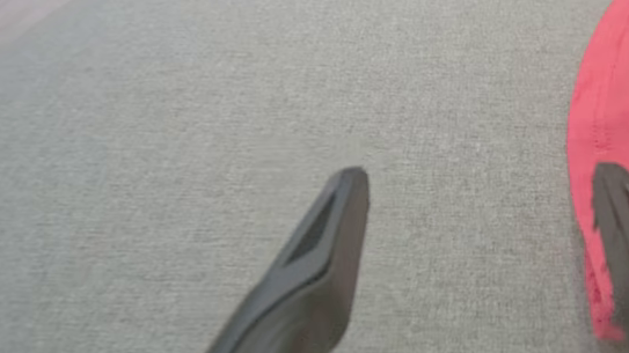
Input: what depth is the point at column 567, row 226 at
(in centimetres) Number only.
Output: 18.9
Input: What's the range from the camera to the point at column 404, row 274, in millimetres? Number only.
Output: 191
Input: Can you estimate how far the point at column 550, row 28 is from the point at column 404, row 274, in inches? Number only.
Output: 6.9
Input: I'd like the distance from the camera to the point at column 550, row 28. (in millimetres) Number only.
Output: 285
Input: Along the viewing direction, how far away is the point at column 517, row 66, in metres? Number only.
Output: 0.262
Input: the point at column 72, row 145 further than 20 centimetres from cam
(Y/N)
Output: Y
